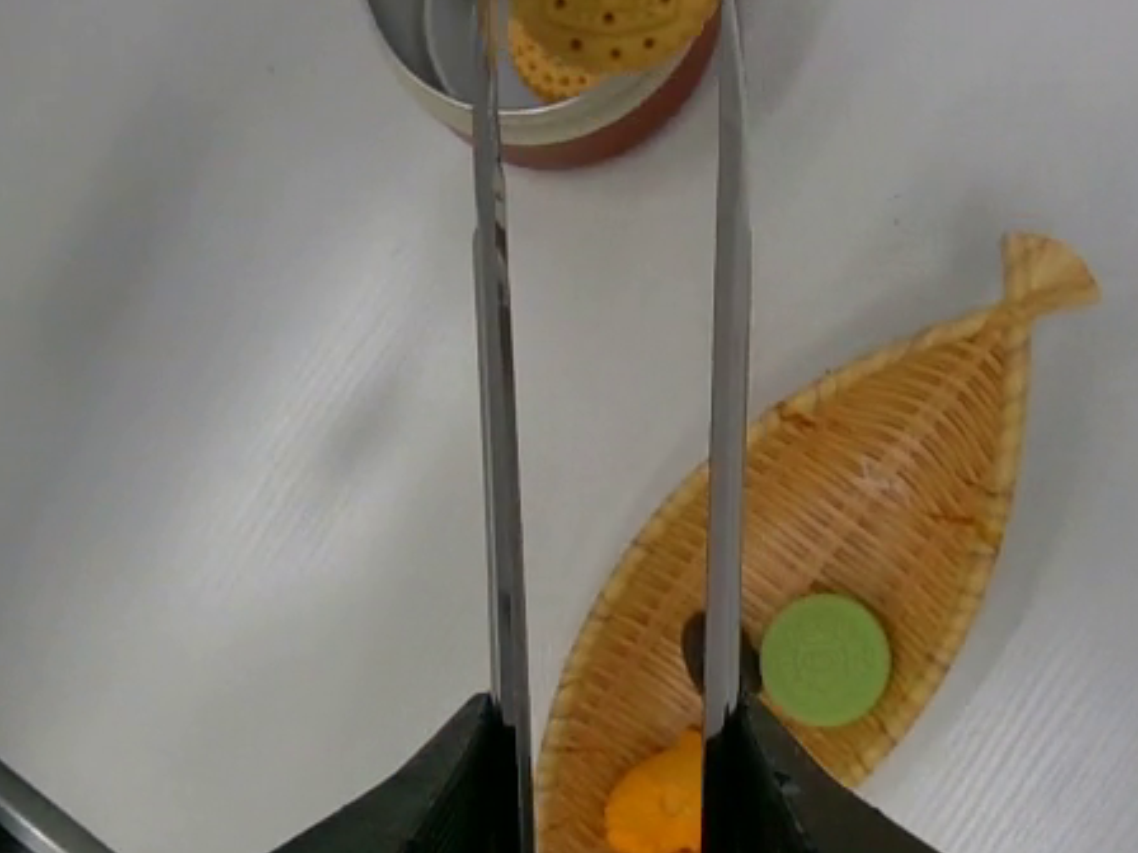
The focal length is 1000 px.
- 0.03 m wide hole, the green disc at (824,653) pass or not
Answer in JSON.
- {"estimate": false}
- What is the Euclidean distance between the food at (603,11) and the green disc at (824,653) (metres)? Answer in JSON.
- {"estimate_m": 0.22}
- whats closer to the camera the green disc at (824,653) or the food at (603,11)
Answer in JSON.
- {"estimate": "food"}
